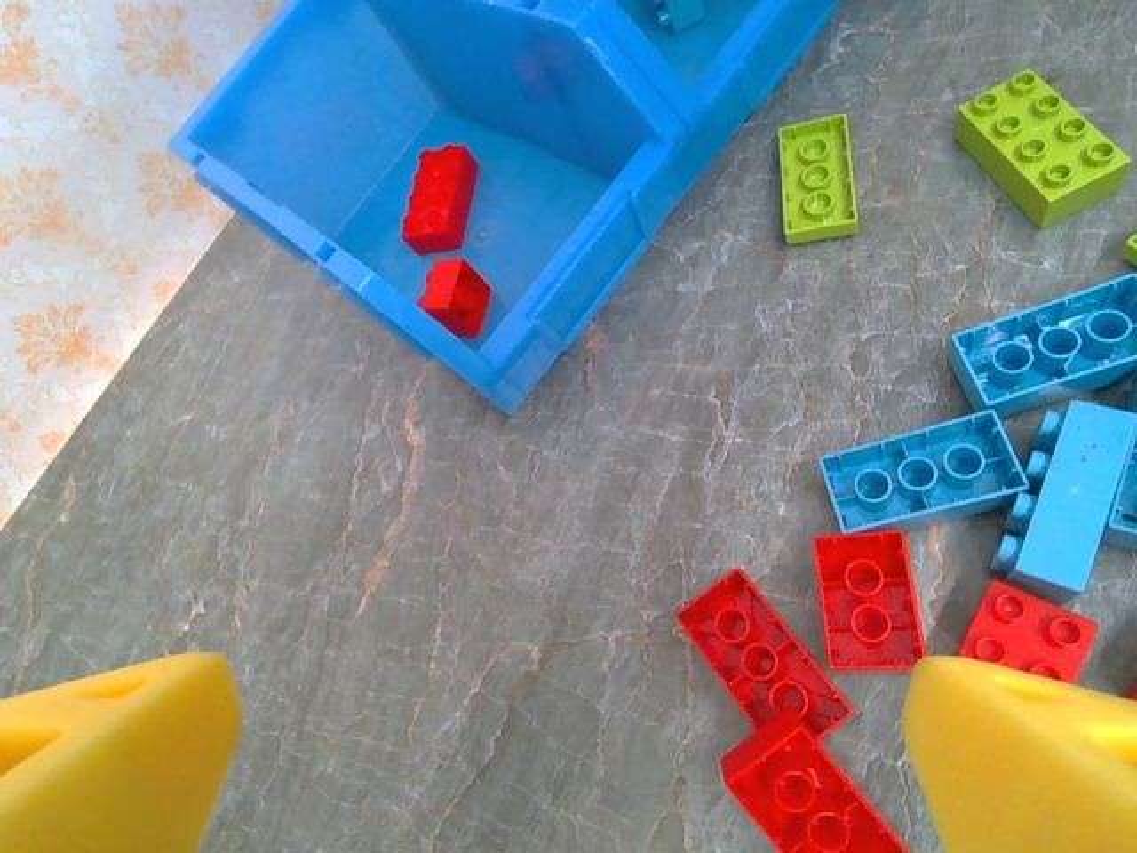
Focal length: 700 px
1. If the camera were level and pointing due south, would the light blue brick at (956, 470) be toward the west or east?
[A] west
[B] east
[A] west
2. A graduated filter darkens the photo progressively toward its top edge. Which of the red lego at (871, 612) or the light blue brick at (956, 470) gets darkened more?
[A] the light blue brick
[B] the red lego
[A] the light blue brick
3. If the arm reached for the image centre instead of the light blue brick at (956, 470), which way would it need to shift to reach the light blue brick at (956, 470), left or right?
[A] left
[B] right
[B] right
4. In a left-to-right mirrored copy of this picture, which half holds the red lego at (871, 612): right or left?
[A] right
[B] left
[B] left
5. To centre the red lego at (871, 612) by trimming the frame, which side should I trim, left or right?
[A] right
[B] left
[B] left
